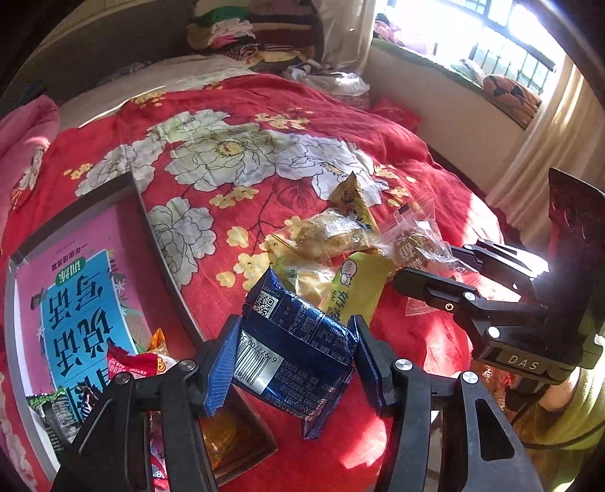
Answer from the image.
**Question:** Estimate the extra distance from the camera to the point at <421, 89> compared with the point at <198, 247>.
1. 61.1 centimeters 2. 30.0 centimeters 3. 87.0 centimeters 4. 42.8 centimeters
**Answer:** 3.

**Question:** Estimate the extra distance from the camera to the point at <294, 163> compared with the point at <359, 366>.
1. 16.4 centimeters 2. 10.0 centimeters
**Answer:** 1.

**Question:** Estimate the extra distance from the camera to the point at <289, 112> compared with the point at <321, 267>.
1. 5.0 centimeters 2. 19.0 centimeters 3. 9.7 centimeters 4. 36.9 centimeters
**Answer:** 2.

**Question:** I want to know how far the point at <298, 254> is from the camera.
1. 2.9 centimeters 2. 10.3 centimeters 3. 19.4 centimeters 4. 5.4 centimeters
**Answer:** 3.

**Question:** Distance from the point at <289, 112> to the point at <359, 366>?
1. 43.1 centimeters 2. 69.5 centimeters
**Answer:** 1.

